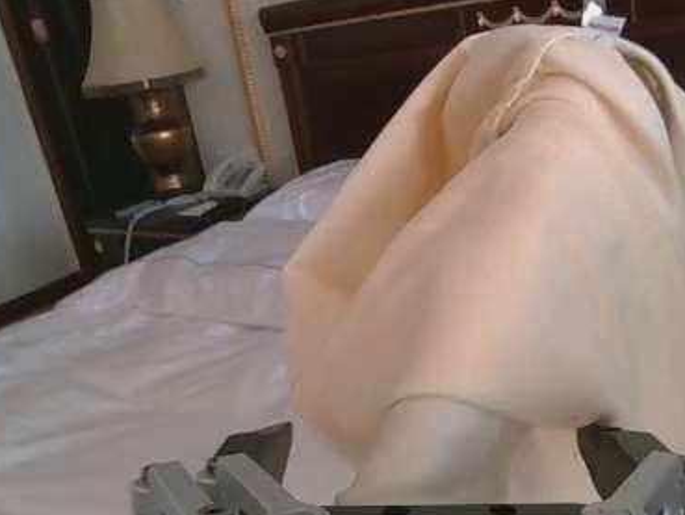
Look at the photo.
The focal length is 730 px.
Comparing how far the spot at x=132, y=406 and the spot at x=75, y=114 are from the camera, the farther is the spot at x=75, y=114.
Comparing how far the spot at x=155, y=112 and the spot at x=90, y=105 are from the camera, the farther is the spot at x=90, y=105.
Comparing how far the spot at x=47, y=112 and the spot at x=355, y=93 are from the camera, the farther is the spot at x=47, y=112.
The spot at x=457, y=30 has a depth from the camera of 2.1 m.
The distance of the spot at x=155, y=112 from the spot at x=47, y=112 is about 1.2 m.
